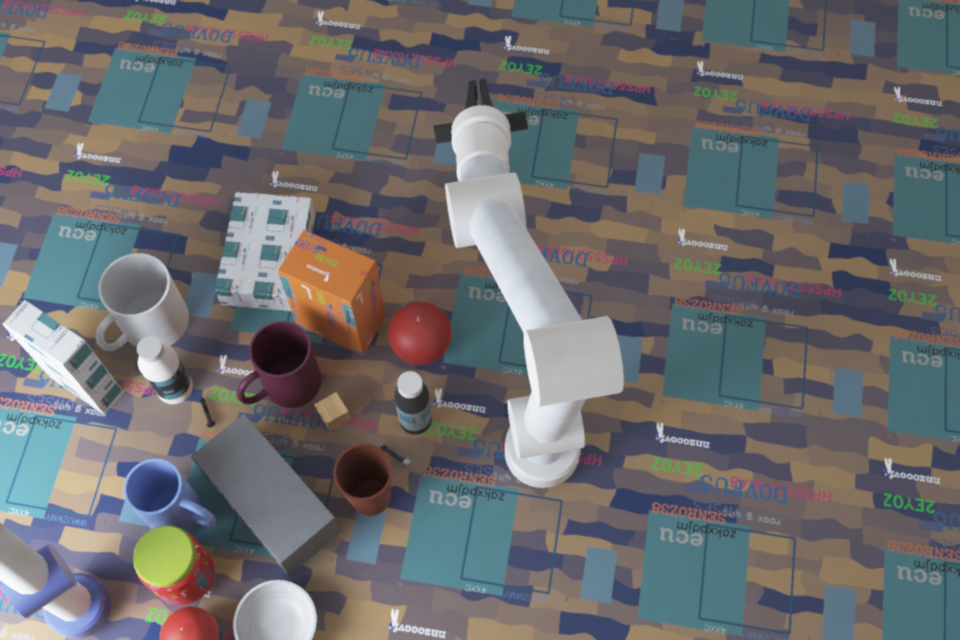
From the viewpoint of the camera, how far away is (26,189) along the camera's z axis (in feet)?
5.57

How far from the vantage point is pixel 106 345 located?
1.53 metres

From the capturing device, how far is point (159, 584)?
1.35m

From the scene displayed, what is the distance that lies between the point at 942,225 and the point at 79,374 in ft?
3.86

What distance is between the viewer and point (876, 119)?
5.703 ft

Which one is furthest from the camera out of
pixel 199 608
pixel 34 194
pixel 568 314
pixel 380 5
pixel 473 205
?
pixel 380 5

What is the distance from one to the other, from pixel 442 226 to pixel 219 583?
570mm

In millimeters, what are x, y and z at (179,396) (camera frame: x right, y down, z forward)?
(-392, 100, 1542)

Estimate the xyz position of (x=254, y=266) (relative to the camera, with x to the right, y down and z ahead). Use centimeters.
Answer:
(-30.4, -7.2, 159.1)

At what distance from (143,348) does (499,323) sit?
46.6 centimetres

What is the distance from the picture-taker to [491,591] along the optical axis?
145.0cm

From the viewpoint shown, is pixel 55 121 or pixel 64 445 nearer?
pixel 64 445

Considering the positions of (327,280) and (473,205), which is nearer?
(473,205)

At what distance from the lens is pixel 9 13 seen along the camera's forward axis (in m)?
1.83

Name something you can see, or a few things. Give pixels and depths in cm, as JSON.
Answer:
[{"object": "box", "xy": [64, 356], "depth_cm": 140.2}]

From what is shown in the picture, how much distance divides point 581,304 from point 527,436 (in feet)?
0.94

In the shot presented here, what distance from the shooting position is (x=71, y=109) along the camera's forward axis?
1.76 m

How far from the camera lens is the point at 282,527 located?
141.6cm
